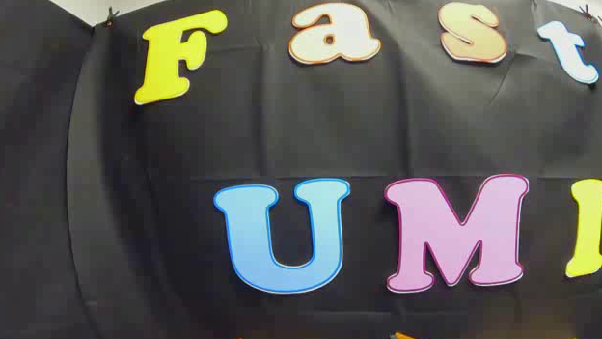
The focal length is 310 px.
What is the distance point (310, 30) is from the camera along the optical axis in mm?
767

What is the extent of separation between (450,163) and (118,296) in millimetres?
999

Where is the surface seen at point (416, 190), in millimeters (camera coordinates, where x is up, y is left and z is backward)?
(-50, -258, -656)

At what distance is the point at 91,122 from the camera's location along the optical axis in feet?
2.71

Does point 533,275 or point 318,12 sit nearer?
point 533,275

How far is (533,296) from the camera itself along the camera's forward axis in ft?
1.73

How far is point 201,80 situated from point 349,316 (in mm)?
838

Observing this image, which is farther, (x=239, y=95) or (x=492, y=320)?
(x=239, y=95)

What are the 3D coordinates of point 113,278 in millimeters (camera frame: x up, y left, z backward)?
(-349, 571, -748)

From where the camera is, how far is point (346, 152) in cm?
72.5

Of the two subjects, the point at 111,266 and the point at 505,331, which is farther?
the point at 111,266

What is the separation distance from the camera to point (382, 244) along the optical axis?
685 mm

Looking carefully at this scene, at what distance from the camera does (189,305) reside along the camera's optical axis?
79.9 cm

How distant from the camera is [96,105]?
84.4 cm

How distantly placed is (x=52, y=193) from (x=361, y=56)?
3.102 ft

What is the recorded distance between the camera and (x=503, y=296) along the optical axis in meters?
0.56

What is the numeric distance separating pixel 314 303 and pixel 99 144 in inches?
33.08

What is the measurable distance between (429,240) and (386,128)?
308 millimetres

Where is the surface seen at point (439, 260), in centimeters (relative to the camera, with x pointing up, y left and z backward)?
(-23.0, -31.9, -62.8)

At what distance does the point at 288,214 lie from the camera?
0.75 meters

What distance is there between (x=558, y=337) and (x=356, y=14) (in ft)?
3.73
